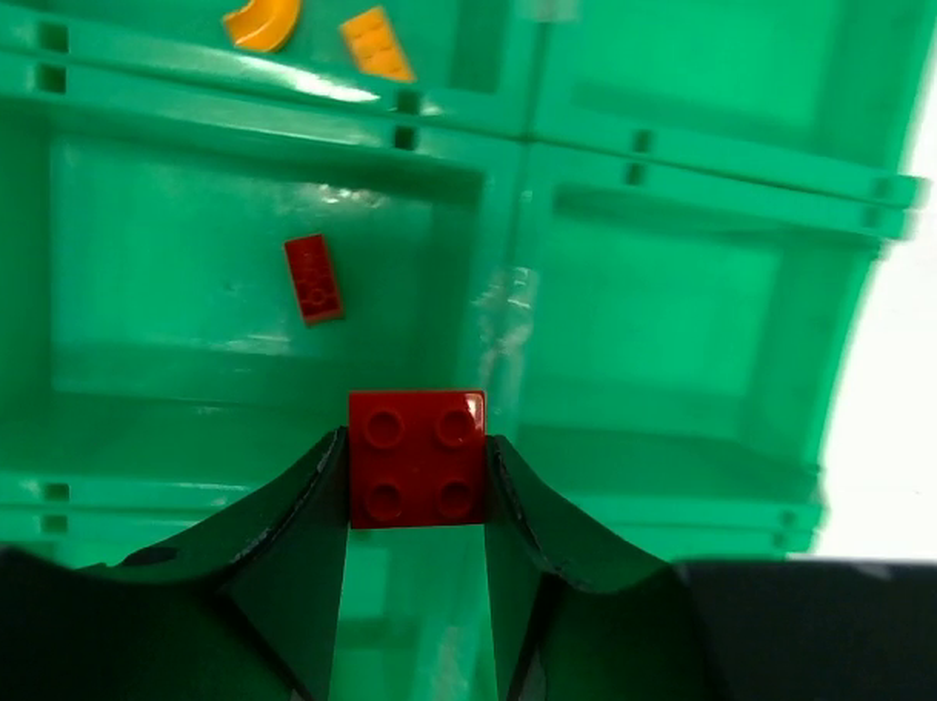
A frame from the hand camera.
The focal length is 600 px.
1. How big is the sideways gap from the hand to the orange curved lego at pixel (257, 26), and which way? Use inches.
The arm's lateral step to align the jaws with the orange curved lego at pixel (257, 26) is 2.4 inches left.
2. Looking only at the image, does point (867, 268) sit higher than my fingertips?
Yes.
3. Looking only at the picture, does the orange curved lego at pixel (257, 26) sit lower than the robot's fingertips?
No.
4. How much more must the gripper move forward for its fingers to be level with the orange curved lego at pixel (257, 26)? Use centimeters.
Depth-wise, along the approach, the orange curved lego at pixel (257, 26) lies in front of the fingers by 14.9 centimeters.
